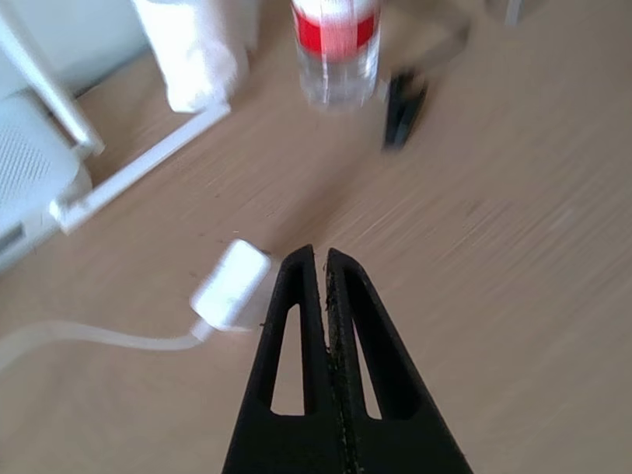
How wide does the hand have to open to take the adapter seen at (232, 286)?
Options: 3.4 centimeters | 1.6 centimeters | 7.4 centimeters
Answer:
3.4 centimeters
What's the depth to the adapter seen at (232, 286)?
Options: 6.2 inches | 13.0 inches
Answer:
13.0 inches
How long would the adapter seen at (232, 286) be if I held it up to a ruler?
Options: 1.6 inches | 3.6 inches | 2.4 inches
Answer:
2.4 inches
